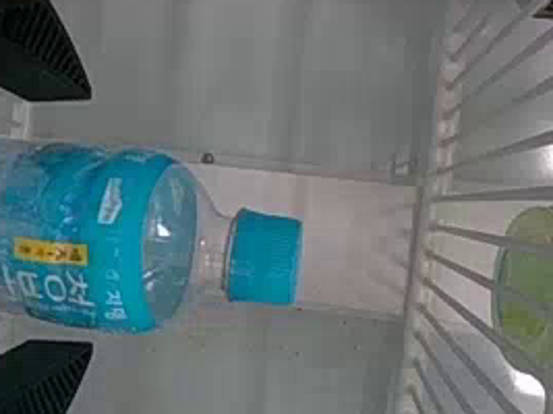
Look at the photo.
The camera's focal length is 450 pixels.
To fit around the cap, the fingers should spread 2 cm.
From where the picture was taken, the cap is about 14 cm away.
